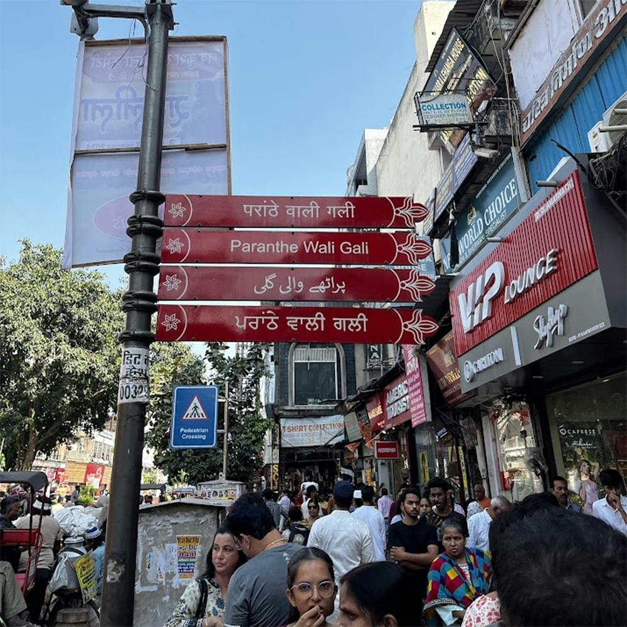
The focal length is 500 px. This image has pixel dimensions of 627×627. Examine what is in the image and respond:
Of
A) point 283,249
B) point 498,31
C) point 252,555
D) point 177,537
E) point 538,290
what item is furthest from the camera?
point 498,31

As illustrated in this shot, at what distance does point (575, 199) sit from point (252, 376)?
9125mm

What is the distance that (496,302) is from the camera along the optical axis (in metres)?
7.88

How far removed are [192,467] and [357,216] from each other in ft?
31.5

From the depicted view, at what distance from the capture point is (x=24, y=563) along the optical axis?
6828 mm

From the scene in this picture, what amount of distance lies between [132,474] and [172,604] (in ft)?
9.81

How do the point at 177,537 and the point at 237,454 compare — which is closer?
the point at 177,537

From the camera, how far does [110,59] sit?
15.8ft

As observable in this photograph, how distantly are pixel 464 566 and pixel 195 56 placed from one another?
497 cm

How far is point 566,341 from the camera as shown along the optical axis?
6.07 metres

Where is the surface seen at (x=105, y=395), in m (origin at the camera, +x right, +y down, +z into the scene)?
(-9.17, 3.60, 22.19)

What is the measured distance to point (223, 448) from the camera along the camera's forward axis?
37.1ft

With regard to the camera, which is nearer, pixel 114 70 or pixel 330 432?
pixel 114 70

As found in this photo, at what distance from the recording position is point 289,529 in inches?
320

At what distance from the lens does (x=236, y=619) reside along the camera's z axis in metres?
2.57

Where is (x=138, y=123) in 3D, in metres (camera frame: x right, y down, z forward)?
(-1.62, -1.76, 4.68)

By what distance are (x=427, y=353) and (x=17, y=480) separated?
8730mm

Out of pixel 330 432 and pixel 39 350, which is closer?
pixel 39 350

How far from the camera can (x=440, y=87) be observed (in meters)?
13.4

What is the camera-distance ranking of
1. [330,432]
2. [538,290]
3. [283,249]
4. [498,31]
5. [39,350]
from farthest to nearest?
[330,432] → [39,350] → [498,31] → [538,290] → [283,249]

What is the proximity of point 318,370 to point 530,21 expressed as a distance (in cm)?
2063

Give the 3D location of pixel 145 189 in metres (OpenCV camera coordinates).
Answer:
(-1.30, -0.96, 3.92)

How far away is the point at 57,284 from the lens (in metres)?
21.3
